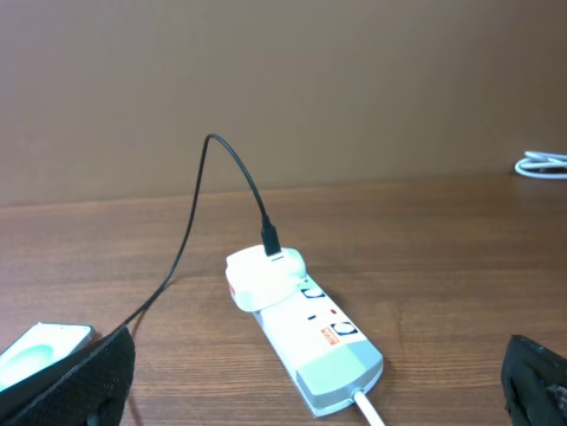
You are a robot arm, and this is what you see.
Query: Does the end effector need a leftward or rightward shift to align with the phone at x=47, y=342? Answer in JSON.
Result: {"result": "left"}
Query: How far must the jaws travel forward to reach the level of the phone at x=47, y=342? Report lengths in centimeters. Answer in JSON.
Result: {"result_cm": 18.9}
